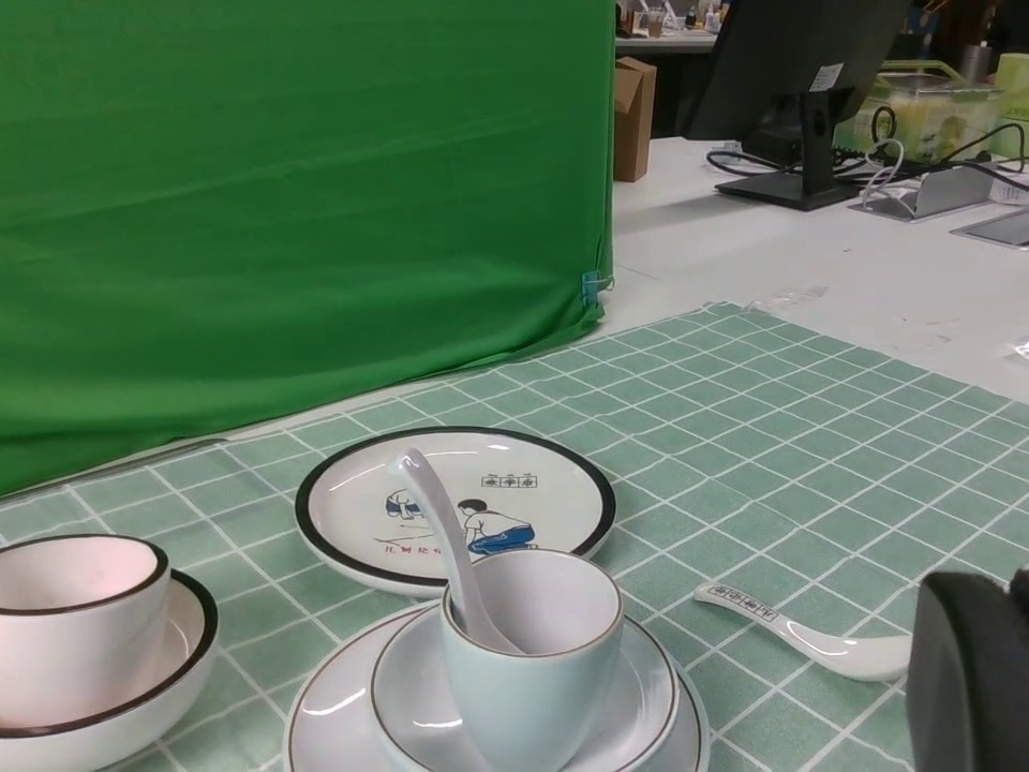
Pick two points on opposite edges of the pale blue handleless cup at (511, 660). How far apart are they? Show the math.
True size ≈ 6.8 cm
Endpoints: (445, 660), (617, 660)
Size in pixels = 617 - 445 = 172 px
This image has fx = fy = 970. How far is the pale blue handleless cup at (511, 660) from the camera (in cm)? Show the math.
Depth = focal length × true size / size in pixels = 970 × 6.8 / 172 = 38.3 cm
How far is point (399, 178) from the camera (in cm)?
73.3
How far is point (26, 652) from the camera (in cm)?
36.2
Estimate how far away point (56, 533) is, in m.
0.56
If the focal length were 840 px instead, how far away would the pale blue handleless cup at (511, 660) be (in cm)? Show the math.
Depth = focal length × true size / size in pixels = 840 × 6.8 / 172 = 33.2 cm
